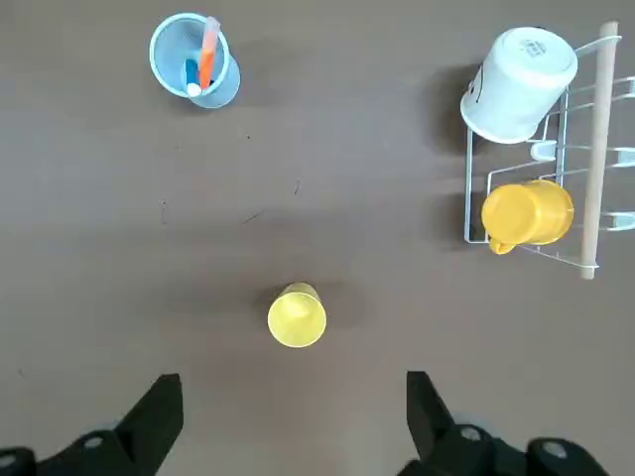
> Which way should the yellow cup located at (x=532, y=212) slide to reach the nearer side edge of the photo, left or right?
Right
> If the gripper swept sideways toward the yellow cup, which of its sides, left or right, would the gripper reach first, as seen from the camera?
Left
